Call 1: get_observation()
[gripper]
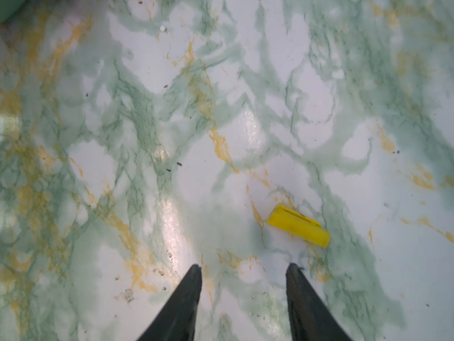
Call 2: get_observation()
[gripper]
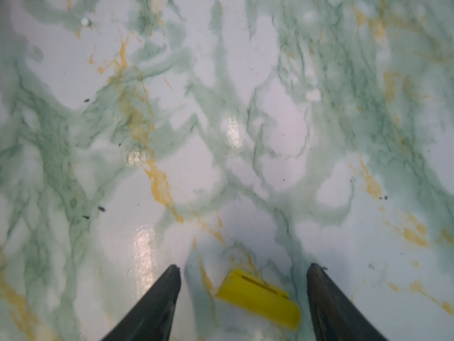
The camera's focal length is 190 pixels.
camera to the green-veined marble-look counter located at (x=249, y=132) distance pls 10.9 centimetres from the camera.
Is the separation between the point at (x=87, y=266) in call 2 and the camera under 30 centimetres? Yes.
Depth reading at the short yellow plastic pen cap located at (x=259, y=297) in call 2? The camera is 9.5 centimetres from the short yellow plastic pen cap located at (x=259, y=297) in call 2.
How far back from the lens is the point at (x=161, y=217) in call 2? Somewhere near 11.0 centimetres.
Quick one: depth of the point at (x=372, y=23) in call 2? It's roughly 10.8 centimetres from the lens.
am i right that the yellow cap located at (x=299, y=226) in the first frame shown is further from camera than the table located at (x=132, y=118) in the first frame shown No.
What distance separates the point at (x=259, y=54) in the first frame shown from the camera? 14.6 centimetres from the camera.
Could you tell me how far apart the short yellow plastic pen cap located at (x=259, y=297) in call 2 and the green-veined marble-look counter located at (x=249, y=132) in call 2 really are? Just about 8.1 centimetres.
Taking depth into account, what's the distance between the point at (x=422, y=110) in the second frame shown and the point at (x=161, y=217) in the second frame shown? Straight line: 16.0 centimetres.
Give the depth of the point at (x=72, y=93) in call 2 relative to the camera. I'd say 11.9 centimetres.
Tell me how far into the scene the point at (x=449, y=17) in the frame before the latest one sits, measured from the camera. Looks like 12.5 centimetres.
